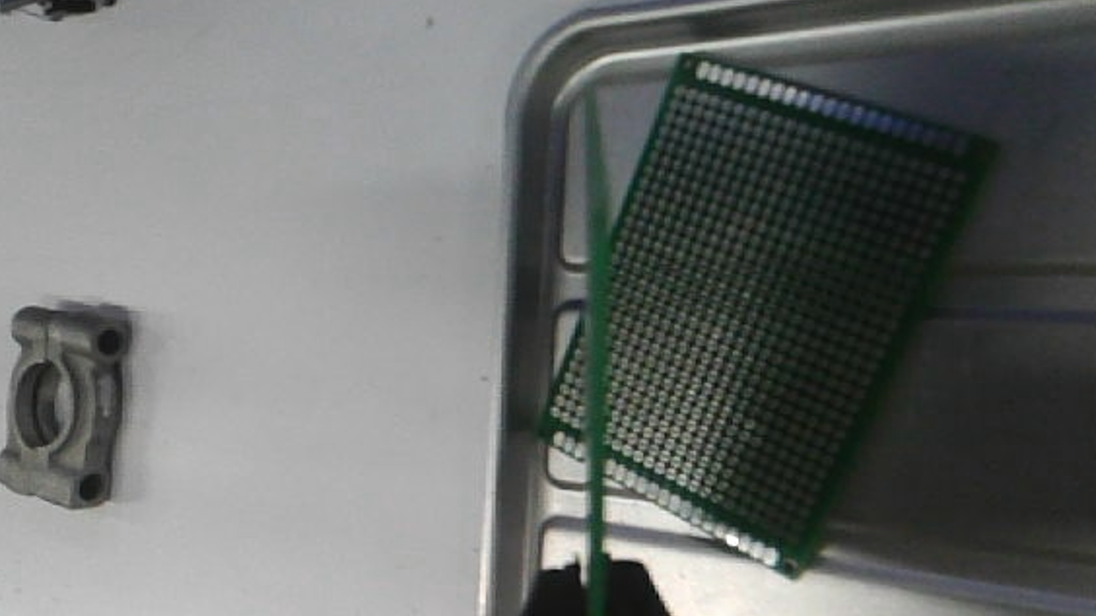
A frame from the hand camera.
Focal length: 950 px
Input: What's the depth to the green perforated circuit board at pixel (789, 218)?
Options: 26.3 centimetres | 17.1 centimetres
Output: 17.1 centimetres
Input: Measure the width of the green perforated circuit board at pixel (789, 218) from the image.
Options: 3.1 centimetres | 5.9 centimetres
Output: 5.9 centimetres
